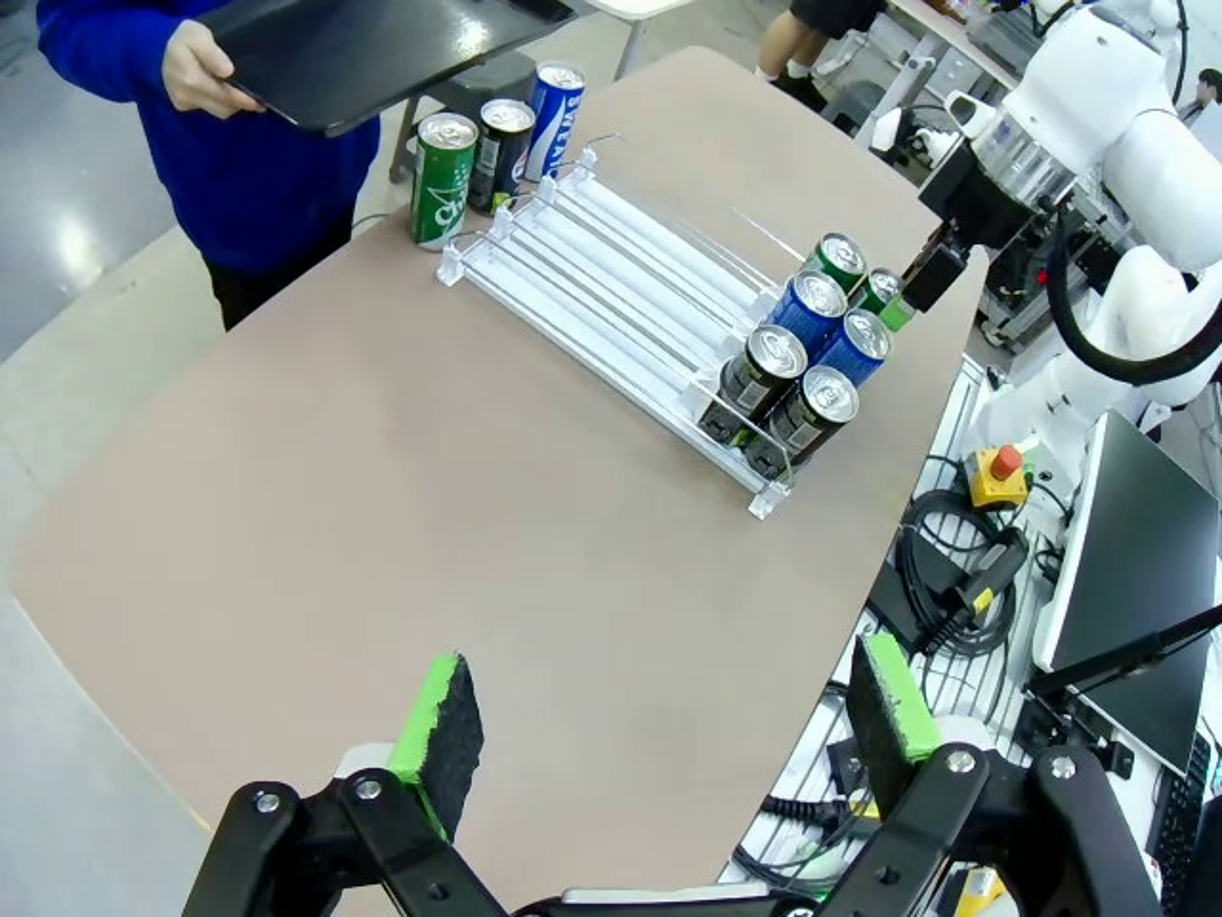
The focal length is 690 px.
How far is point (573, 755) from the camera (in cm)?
47.3
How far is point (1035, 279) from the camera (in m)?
2.202
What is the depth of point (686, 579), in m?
0.561
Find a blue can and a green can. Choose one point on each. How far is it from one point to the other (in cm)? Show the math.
Blue can: at (812, 304), depth ~ 54.7 cm
Green can: at (837, 256), depth ~ 58.6 cm
Offset across the image ~ 6.8 cm
Depth offset = 58.6 - 54.7 = 3.9 cm
Total distance = sqrt(offset across the image**2 + depth offset**2) = sqrt(6.8**2 + 3.9**2) = 7.8 cm
